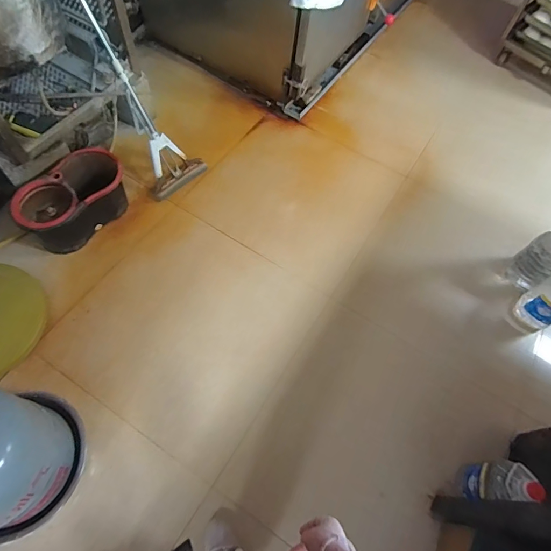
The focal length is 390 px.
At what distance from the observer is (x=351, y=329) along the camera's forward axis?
150.6 centimetres

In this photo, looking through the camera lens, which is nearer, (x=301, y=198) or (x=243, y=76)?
(x=301, y=198)

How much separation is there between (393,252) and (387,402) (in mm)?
648

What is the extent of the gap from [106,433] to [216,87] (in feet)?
5.79

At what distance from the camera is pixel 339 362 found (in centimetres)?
144.4

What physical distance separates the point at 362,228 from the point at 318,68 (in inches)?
36.44

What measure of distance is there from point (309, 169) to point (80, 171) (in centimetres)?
105.3

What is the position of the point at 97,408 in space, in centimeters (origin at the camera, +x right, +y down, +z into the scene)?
(-62.7, 46.6, 136.1)

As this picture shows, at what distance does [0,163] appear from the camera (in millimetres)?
1494

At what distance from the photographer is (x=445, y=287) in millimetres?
1598

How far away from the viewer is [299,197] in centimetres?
188.3

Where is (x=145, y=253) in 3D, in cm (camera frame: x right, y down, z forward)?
(-55.9, -9.4, 166.1)

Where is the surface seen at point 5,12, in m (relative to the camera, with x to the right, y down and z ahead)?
(-0.825, -0.803, 1.174)

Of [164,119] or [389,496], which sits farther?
[164,119]

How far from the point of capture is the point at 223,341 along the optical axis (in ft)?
4.90

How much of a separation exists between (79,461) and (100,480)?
0.17 m

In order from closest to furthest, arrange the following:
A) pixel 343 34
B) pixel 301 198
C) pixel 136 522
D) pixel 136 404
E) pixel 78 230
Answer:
pixel 136 522
pixel 136 404
pixel 78 230
pixel 301 198
pixel 343 34

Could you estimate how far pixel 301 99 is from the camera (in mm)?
2025

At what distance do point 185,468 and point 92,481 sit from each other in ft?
0.98

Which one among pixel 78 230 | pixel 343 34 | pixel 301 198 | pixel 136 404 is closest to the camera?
pixel 136 404

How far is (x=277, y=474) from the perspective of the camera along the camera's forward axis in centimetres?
124.8

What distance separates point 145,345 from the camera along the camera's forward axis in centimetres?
148.0

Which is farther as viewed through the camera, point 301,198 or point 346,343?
point 301,198
